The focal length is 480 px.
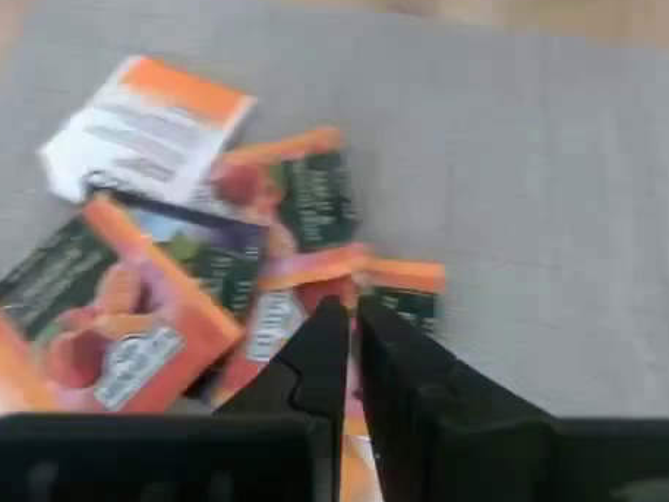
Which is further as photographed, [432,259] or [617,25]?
[617,25]

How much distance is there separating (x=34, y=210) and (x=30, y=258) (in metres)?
0.028

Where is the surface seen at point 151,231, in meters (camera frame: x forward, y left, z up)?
(0.176, 0.070, 0.007)

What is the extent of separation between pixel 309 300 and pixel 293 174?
0.179ft

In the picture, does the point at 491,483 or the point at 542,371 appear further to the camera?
the point at 542,371

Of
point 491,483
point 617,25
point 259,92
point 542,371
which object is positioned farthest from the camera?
point 617,25

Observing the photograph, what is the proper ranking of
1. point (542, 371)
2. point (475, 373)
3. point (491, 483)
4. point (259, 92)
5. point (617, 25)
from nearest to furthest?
point (491, 483) → point (475, 373) → point (542, 371) → point (259, 92) → point (617, 25)

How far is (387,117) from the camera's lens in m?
0.220

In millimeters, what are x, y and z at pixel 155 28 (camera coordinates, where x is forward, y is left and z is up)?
(230, 89, 111)

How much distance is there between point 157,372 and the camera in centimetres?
15.3

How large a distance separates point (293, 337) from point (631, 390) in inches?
5.79

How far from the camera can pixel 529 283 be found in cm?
18.9

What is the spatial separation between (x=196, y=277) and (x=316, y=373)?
0.109m

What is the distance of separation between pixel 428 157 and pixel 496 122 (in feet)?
0.133

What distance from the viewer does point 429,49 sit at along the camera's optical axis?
241 millimetres

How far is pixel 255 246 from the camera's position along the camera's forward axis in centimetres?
17.8

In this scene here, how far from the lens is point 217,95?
211mm

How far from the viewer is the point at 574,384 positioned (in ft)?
0.568

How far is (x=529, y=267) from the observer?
0.193 metres

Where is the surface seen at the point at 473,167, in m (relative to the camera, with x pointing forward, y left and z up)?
(0.212, -0.060, 0.037)

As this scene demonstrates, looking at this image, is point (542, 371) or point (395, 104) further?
point (395, 104)

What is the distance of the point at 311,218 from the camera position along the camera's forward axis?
18.8 cm

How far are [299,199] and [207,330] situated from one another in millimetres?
64
